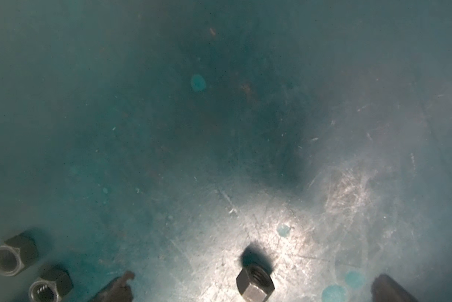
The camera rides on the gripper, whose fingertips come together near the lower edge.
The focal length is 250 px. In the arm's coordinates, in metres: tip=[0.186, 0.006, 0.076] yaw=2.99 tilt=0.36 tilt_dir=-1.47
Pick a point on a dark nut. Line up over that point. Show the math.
Dark nut: pixel (255, 286)
Where the gripper would land: (258, 219)
Error right in the image ≈ 0.000 m
Error up in the image ≈ -0.030 m
Image right, in the arm's axes = (cos(yaw), sin(yaw)) = (cos(2.99), sin(2.99)) = (-0.989, 0.151)
Image up, in the arm's axes = (-sin(yaw), cos(yaw)) = (-0.151, -0.989)
Move = error right × image right + error up × image up = 0.000 × (-0.989, 0.151) + (-0.030) × (-0.151, -0.989) = (0.005, 0.030) m
Goal = tip + move = (0.186, 0.006) + (0.005, 0.030) = (0.191, 0.036) m
Length of the move = √(0.005² + 0.030²) = 0.030 m
Lined up before moving (within 0.02 m)? 0.030 ≥ 0.02, so no
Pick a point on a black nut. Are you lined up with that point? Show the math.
Black nut: pixel (49, 289)
Where the gripper would land: (258, 219)
Error right in the image ≈ -0.144 m
Error up in the image ≈ -0.048 m
Image right, in the arm's axes = (cos(yaw), sin(yaw)) = (cos(2.99), sin(2.99)) = (-0.989, 0.151)
Image up, in the arm's axes = (-sin(yaw), cos(yaw)) = (-0.151, -0.989)
Move = error right × image right + error up × image up = -0.144 × (-0.989, 0.151) + (-0.048) × (-0.151, -0.989) = (0.150, 0.026) m
Goal = tip + move = (0.186, 0.006) + (0.150, 0.026) = (0.336, 0.032) m
Length of the move = √(0.150² + 0.026²) = 0.152 m
Lined up (within 0.02 m)? 0.152 ≥ 0.02, so no
